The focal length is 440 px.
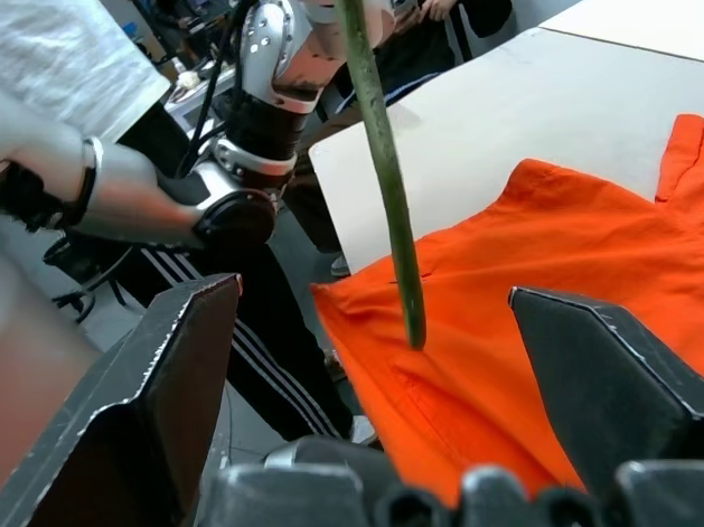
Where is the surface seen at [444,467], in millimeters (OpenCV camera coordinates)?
(47, 104, 225)

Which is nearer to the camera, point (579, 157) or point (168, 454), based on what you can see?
point (168, 454)

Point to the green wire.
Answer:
[384, 161]

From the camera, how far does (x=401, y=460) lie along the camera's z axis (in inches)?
9.15

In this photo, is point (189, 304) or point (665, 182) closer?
point (189, 304)

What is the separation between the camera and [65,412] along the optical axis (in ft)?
0.19

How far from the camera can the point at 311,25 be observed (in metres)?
0.26

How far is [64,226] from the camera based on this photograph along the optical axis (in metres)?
0.29

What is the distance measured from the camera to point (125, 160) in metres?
0.30

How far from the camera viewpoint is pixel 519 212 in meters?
0.36

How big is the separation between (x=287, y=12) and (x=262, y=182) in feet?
0.40

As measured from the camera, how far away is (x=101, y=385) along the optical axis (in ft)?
0.19

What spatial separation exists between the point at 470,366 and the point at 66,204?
27.4cm

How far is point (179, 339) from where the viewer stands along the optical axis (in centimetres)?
6.7

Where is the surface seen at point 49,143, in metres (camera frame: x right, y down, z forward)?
(-0.187, -0.074, 0.267)

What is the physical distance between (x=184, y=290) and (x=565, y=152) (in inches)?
16.54

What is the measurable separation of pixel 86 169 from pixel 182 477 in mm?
278

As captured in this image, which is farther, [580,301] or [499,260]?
[499,260]
